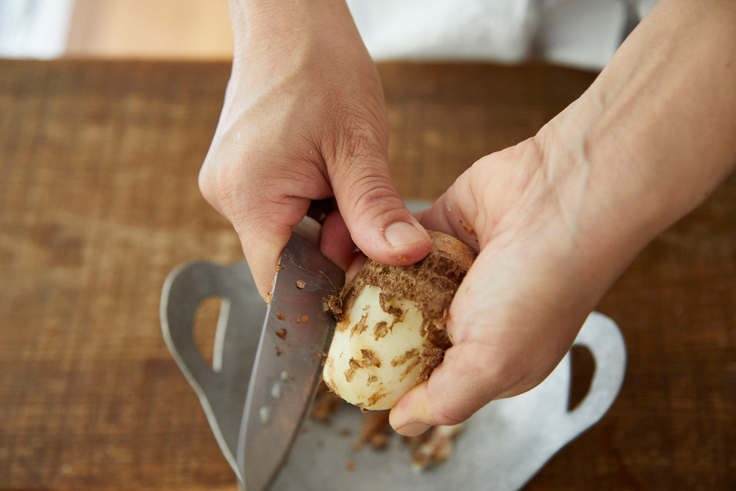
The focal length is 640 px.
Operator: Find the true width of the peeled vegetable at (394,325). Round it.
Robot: around 4 centimeters
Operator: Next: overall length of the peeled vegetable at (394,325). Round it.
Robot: around 6 centimeters
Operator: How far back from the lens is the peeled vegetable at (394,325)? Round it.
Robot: around 20 centimeters
